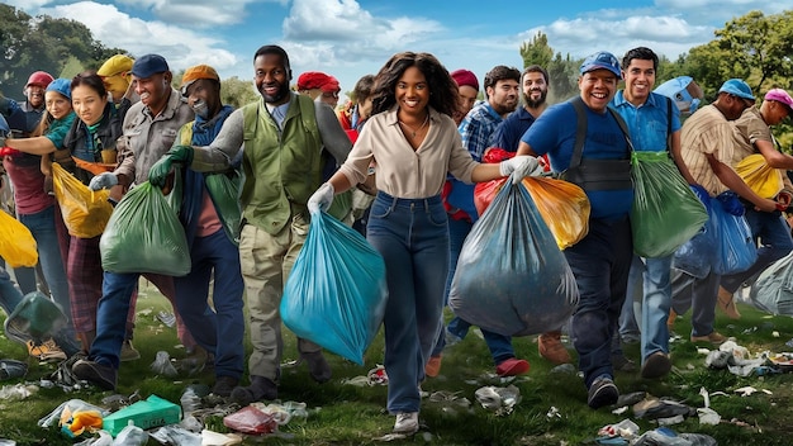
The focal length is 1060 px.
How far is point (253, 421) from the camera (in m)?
4.66
